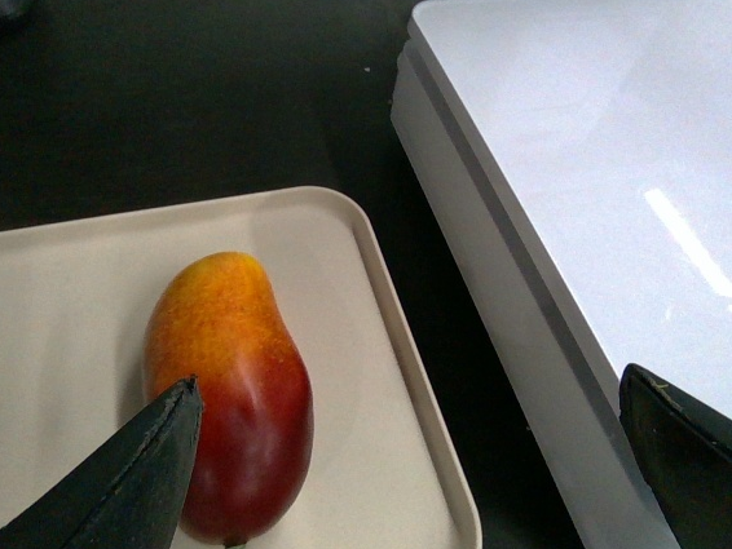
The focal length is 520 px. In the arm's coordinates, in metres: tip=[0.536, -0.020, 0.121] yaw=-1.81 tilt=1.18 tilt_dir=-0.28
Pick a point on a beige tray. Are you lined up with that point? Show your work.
Beige tray: at (43, 306)
Spot straight below the gripper: (357, 524)
Offset right in the picture ≈ -0.154 m
Offset up in the picture ≈ 0.095 m
Picture right, in the arm's axes = (cos(yaw), sin(yaw)) = (cos(-1.81), sin(-1.81)) = (-0.237, -0.972)
Picture up, in the arm's axes = (-sin(yaw), cos(yaw)) = (0.972, -0.237)
Move = offset right × picture right + offset up × picture up = -0.154 × (-0.237, -0.972) + 0.095 × (0.972, -0.237) = (0.129, 0.127) m
Target = tip + move = (0.536, -0.020) + (0.129, 0.127) = (0.665, 0.107) m
Distance to move = √(0.129² + 0.127²) = 0.181 m
Lined up (within 0.02 m)? 0.181 ≥ 0.02, so no
